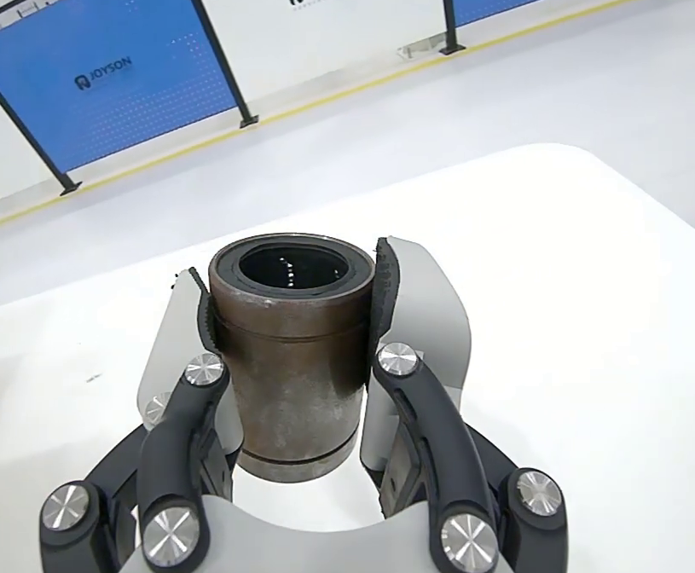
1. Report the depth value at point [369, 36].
2.48 metres
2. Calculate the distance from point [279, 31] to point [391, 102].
0.87 metres
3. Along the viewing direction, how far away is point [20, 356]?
0.36 metres
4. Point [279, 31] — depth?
2.40 metres
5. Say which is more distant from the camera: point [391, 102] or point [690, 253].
point [391, 102]
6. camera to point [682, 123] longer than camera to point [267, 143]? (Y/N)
N
